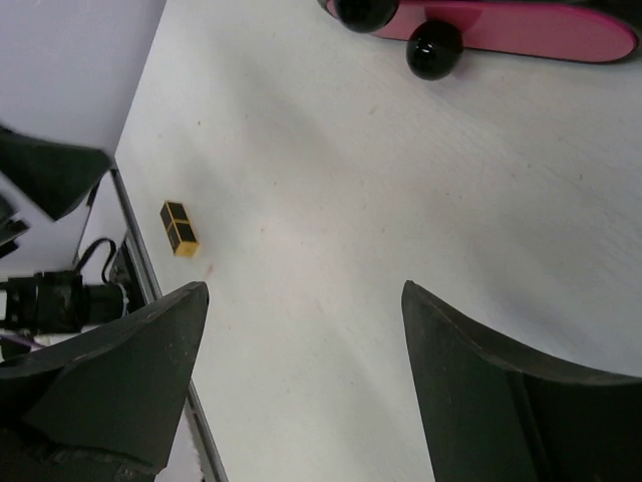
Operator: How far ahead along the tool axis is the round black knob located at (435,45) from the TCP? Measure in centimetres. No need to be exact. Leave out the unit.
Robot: 13
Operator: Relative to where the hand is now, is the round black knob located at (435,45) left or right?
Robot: right
